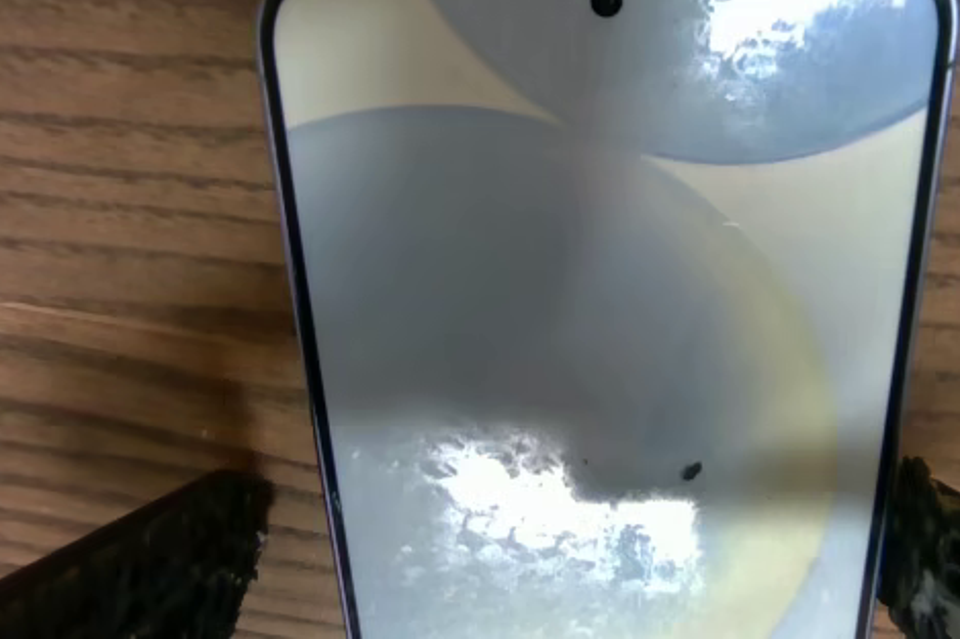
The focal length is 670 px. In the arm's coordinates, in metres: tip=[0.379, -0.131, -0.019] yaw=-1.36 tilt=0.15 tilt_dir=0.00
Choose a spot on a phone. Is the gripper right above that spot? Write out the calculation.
Phone: pixel (604, 271)
Spot straight below the gripper: (569, 507)
Offset right in the picture: about 0.004 m
Offset up in the picture: about 0.037 m
Picture right, in the arm's axes = (cos(yaw), sin(yaw)) = (cos(-1.36), sin(-1.36)) = (0.209, -0.978)
Picture up, in the arm's axes = (-sin(yaw), cos(yaw)) = (0.978, 0.209)
Move = offset right * picture right + offset up * picture up = 0.004 * (0.209, -0.978) + 0.037 * (0.978, 0.209) = (0.037, 0.004) m
Goal = tip + move = (0.379, -0.131) + (0.037, 0.004) = (0.416, -0.127) m
Distance to move = sqrt(0.037^2 + 0.004^2) = 0.037 m
Lined up (within 0.02 m)? 0.037 >= 0.02, so no
